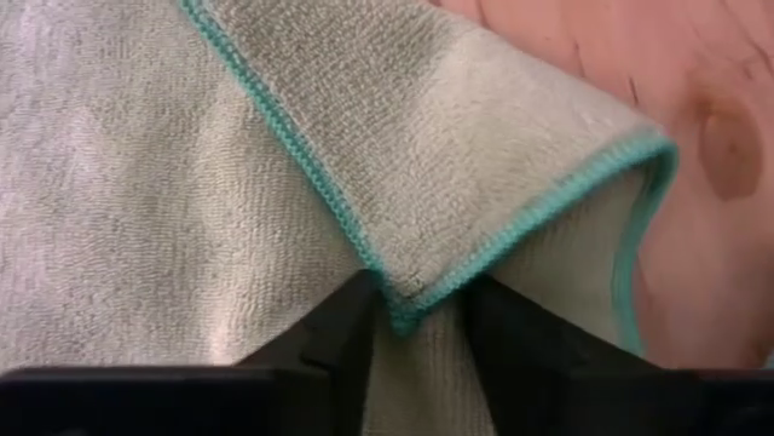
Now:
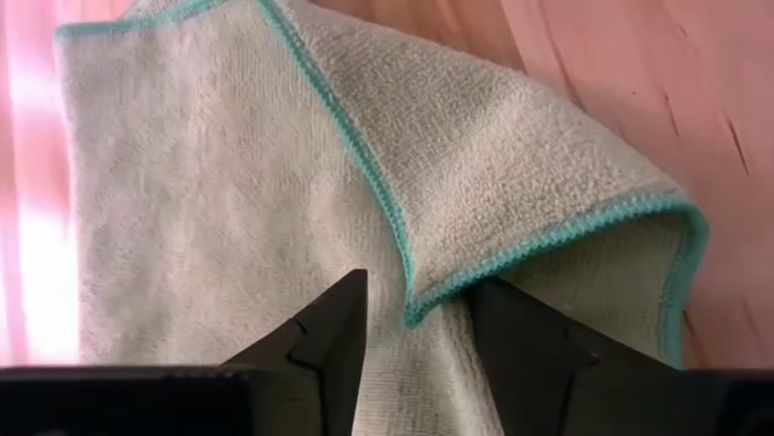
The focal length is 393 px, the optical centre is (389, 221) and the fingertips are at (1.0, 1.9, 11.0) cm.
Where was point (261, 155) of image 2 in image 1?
[132, 75]
